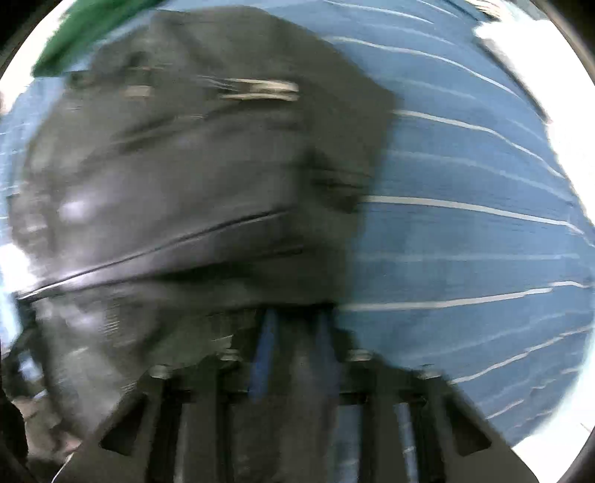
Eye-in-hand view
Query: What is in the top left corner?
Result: It is a piece of green fabric.
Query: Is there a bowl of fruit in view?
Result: No, there is no bowl of fruit in view.
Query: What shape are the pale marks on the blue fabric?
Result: They are long, thin lines.
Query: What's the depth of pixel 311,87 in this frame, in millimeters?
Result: 112
